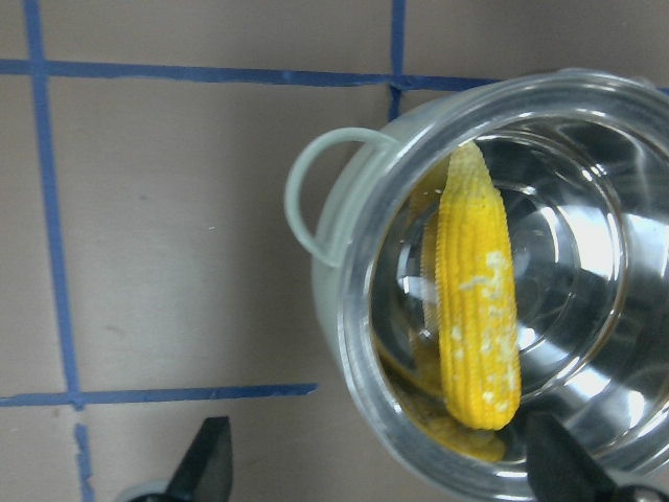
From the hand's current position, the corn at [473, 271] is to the right.
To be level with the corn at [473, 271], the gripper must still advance 0.133 m.
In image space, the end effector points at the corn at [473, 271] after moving up.
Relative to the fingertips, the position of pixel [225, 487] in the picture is lower.
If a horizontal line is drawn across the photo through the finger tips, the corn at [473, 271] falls above it.
